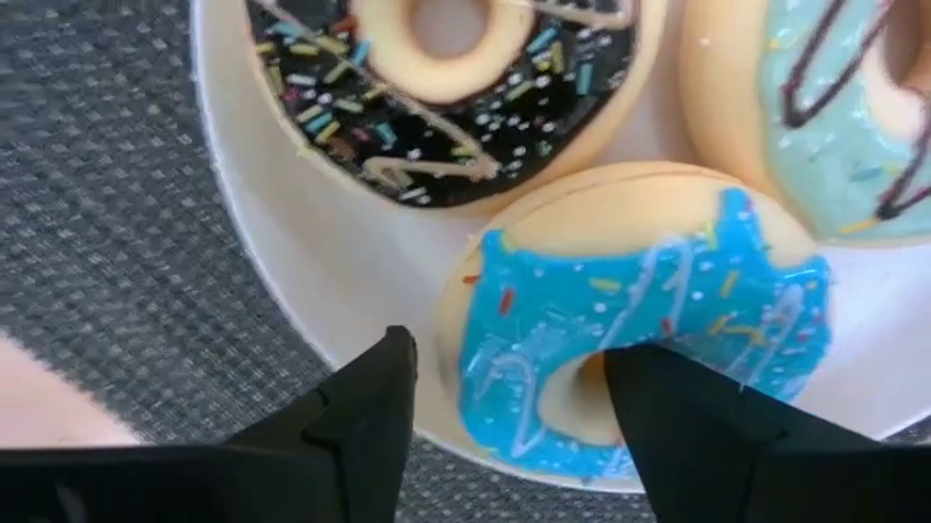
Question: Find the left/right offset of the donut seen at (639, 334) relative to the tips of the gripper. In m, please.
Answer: right 0.02 m

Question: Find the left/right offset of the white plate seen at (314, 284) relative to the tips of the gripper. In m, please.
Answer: left 0.05 m

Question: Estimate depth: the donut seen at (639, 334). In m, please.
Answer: 0.08 m

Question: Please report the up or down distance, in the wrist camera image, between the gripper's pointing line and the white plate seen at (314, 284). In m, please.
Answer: up 0.01 m

